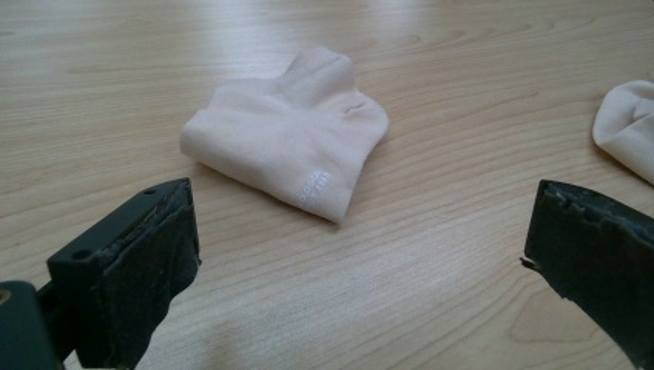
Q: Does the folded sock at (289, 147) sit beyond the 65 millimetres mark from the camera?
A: yes
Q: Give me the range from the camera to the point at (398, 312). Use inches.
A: The point at (398, 312) sits about 5.2 inches away.
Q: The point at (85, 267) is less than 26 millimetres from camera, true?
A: no
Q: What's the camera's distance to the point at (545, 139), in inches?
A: About 8.5 inches.
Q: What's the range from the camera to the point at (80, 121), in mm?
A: Around 178 millimetres.
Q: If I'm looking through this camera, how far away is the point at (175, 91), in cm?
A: It's about 20.3 centimetres away.
